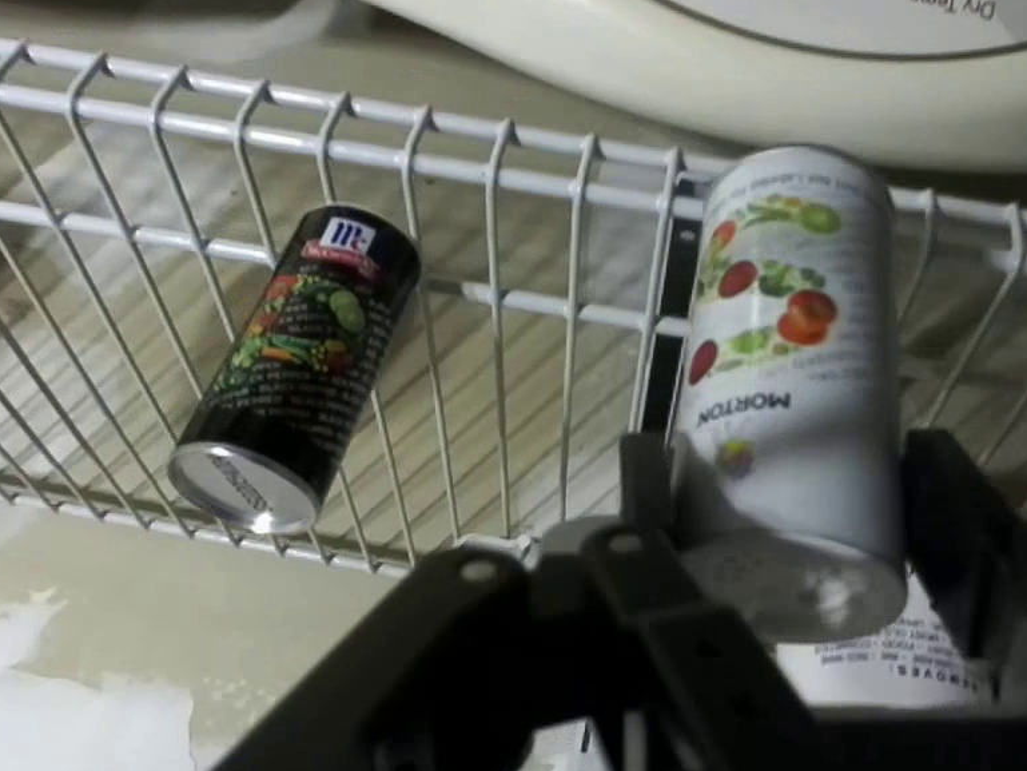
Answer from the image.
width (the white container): 1.5 inches
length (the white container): 3.8 inches
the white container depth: 6.6 inches
